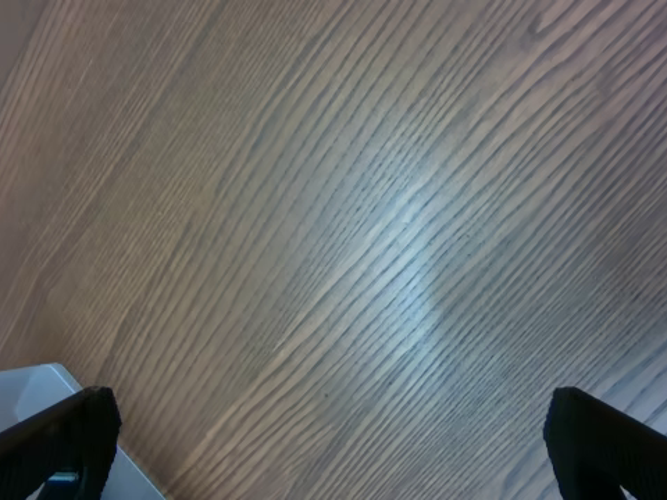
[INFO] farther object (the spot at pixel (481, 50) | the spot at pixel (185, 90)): spot at pixel (185, 90)
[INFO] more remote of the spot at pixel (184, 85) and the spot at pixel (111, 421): spot at pixel (184, 85)
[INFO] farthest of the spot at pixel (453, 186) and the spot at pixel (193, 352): spot at pixel (193, 352)
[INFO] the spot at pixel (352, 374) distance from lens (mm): 312
